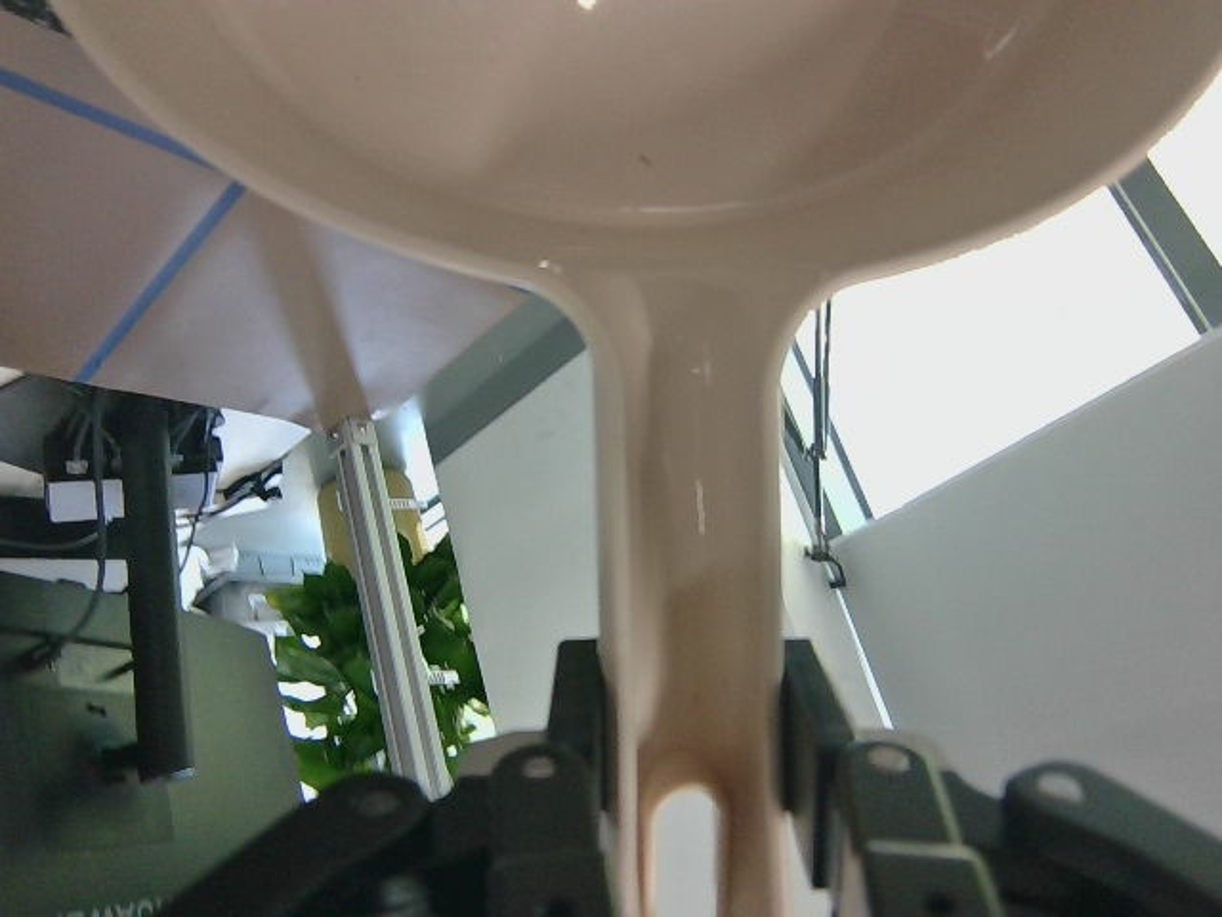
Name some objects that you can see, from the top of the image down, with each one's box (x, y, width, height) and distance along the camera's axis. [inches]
- aluminum profile post: [330, 418, 121, 381], 28.8 in
- black computer monitor: [0, 573, 300, 344], 25.4 in

